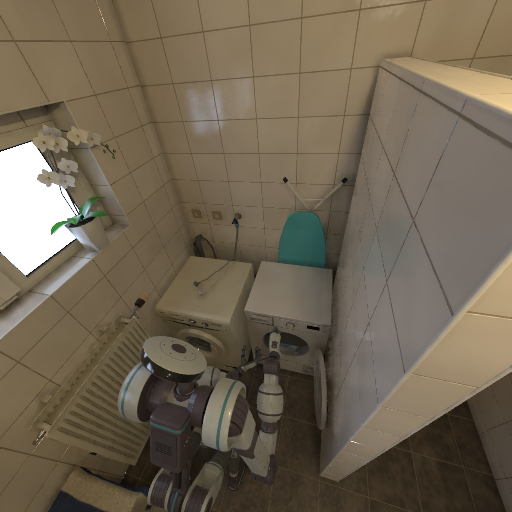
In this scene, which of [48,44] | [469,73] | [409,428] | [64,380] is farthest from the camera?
[64,380]

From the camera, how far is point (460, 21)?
0.950 meters

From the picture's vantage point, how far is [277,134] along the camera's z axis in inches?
55.65

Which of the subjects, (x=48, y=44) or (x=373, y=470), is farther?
(x=373, y=470)

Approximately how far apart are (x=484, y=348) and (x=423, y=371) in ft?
0.381

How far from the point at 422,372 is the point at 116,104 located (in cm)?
174.9

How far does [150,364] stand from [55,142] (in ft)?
3.381

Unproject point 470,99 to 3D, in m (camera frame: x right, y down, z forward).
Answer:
(0.317, -0.231, 0.341)

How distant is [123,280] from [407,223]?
1541 mm

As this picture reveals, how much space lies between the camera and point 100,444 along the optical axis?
1256 mm

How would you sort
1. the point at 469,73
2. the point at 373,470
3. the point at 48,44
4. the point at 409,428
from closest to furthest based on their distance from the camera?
the point at 469,73 < the point at 409,428 < the point at 48,44 < the point at 373,470

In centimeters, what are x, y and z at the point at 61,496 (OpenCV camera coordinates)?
(-99.4, 122.9, 117.8)

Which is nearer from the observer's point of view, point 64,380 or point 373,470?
point 64,380

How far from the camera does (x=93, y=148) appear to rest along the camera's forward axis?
46.81 inches

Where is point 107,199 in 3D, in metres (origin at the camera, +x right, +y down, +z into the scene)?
(-0.890, -0.339, 1.381)

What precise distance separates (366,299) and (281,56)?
1.245 m

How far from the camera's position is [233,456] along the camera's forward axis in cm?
141.3

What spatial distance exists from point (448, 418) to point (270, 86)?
8.652 ft

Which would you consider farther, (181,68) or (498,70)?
(181,68)

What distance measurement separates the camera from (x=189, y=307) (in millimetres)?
1692

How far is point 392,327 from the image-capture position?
21.82 inches

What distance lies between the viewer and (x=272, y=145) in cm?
146.4

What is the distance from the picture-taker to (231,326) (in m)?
1.626
